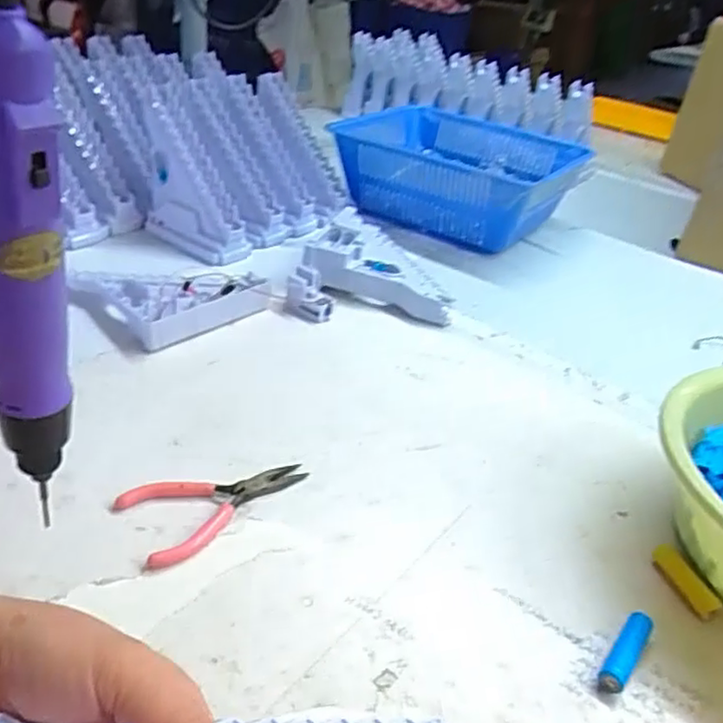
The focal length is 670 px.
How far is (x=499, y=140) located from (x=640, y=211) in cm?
33.2

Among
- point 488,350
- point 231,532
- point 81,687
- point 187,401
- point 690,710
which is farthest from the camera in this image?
point 488,350

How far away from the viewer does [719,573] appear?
0.39 m

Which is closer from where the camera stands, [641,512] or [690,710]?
[690,710]

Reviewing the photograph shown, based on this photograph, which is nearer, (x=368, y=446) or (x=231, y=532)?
(x=231, y=532)

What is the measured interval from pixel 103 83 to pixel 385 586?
0.66 meters

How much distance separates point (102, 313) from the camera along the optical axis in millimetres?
609

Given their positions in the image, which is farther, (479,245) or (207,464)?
(479,245)

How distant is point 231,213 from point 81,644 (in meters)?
0.55

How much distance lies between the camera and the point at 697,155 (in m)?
1.15

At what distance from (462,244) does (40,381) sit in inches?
24.84

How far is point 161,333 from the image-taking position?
560mm

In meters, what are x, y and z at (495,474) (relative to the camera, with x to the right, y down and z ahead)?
(0.096, 0.081, 0.476)

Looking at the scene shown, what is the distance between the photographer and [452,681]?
1.125ft

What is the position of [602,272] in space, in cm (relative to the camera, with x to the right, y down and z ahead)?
(30.0, -11.0, 82.6)

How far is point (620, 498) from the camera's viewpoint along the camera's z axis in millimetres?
472

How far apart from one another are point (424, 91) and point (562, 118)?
0.28m

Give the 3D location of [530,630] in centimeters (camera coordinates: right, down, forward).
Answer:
(9.6, 15.2, 37.5)

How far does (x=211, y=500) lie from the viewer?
0.43m

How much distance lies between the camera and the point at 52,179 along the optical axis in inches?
9.31

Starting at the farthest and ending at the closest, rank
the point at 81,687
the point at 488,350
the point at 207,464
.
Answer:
the point at 488,350
the point at 207,464
the point at 81,687

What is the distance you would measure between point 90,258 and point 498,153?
0.56 meters

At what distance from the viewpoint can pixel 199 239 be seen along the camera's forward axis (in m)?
0.72
